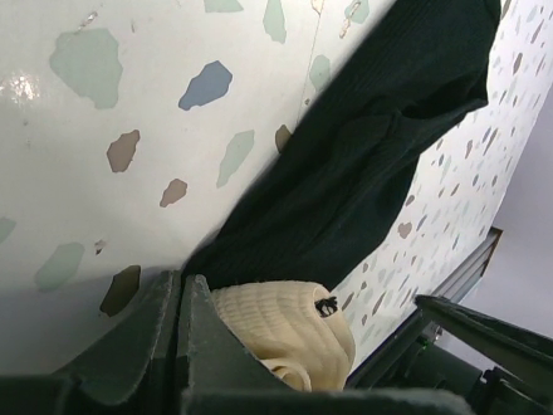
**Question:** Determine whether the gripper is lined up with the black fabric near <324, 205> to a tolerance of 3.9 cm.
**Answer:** no

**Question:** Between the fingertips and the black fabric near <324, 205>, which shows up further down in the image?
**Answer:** the fingertips

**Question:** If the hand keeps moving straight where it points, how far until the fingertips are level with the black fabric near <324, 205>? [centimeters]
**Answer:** 3.5 cm

